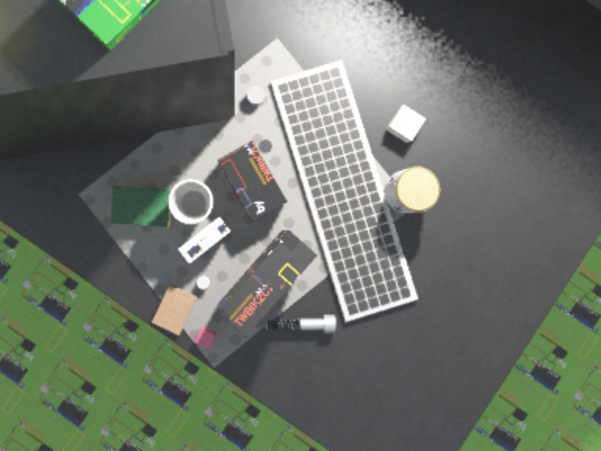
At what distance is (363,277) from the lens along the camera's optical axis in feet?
5.177

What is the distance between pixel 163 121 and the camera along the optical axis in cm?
144.0

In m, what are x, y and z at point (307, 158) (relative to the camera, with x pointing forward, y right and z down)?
(1.572, 0.012, -0.115)

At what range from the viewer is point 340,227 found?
1.575 m

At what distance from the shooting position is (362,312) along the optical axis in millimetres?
1581

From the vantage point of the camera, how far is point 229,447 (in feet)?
8.059

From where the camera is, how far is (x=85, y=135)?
1432mm

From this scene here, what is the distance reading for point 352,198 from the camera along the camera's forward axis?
5.184 ft

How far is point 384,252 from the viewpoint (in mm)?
1581

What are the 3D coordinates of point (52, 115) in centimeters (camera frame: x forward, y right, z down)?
(116.9, -32.6, -14.4)

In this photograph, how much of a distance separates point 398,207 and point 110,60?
2.264 feet

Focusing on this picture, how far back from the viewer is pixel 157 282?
156.9 cm

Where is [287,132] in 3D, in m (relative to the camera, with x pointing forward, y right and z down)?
(1.573, -0.023, -0.162)
